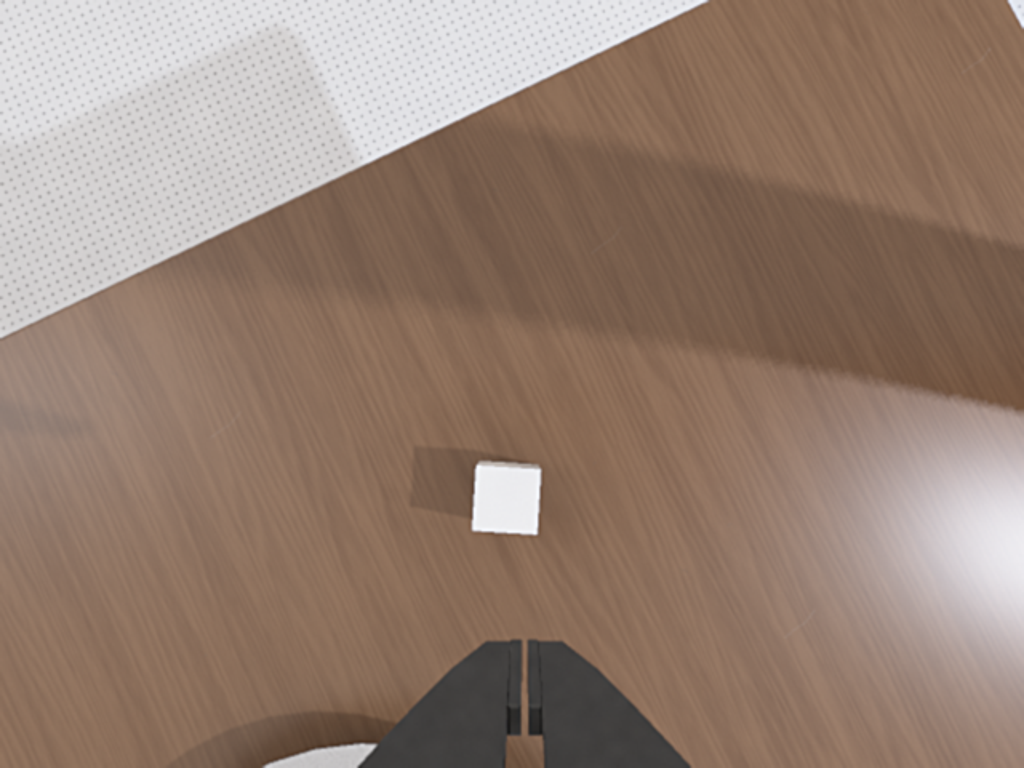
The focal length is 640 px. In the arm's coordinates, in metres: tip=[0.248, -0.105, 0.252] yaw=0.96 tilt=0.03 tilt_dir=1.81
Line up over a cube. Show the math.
Cube: at (506, 498)
Going straight down, the gripper lands at: (517, 523)
Gap right in the picture ≈ -0.005 m
Gap up in the picture ≈ 0.015 m
Picture right, in the arm's axes = (cos(yaw), sin(yaw)) = (cos(0.96), sin(0.96)) = (0.574, 0.819)
Picture up, in the arm's axes = (-sin(yaw), cos(yaw)) = (-0.819, 0.574)
Move = gap right · picture right + gap up · picture up = -0.005 · (0.574, 0.819) + 0.015 · (-0.819, 0.574) = (-0.015, 0.005) m
Target = tip + move = (0.248, -0.105) + (-0.015, 0.005) = (0.233, -0.100) m
Length of the move = √((-0.015)² + 0.005²) = 0.016 m
Lined up already (within 0.02 m)? 0.016 < 0.02, so yes
